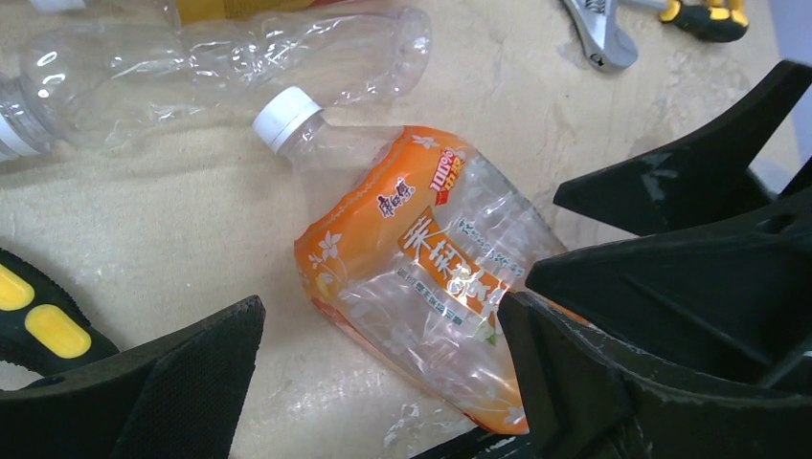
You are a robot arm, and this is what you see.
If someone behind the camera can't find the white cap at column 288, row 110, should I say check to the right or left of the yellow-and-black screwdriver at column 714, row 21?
left
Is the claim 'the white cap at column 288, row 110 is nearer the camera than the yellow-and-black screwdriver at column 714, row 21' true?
yes
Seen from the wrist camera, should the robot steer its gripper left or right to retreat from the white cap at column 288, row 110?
right
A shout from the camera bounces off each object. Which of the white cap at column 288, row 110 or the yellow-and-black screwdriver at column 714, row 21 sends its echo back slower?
the yellow-and-black screwdriver
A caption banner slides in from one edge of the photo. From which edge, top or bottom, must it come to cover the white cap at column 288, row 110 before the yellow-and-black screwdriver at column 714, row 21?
bottom
